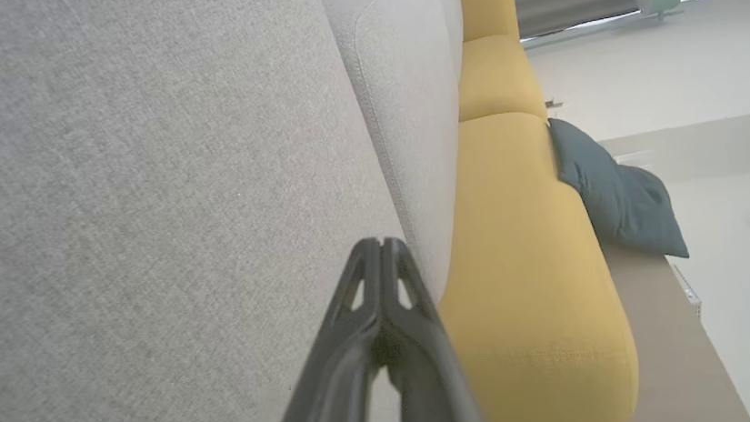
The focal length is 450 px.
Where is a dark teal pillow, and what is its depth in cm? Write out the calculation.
Location: (619, 195)
Edge pixels: (575, 127), (660, 256)
Span in the image = sqrt((660 - 575)^2 + (256 - 127)^2) = 154 px
Actual span: about 46.2 cm
Depth = focal length * actual span / span in the image = 450 * 46.2 / 154 = 135.0 cm
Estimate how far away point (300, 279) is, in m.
0.25
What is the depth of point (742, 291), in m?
1.38
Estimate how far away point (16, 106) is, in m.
0.12
